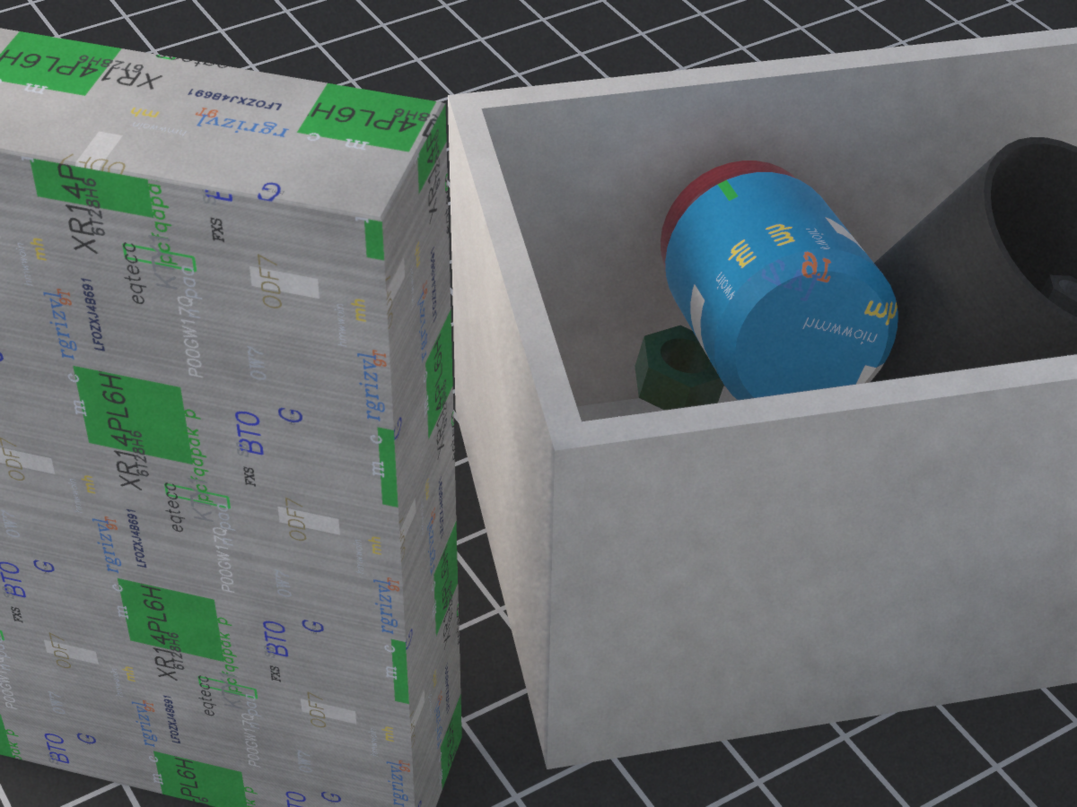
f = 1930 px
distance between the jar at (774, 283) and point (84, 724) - 11.7 inches
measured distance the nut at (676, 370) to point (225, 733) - 8.8 inches
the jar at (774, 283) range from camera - 27.4 inches
